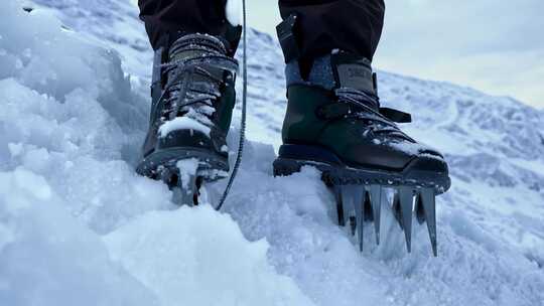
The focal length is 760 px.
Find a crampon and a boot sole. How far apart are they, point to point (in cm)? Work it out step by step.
Crampon: at (371, 193), depth ~ 110.1 cm
Boot sole: at (355, 173), depth ~ 111.2 cm
Offset across the image ~ 3.7 cm
Depth offset = 111.2 - 110.1 = 1.1 cm
Straight-line distance = sqrt(offset across the image**2 + depth offset**2) = sqrt(3.7**2 + 1.1**2) = 3.9 cm
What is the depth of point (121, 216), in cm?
90.1
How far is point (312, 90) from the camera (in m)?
1.220
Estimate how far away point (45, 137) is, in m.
0.980
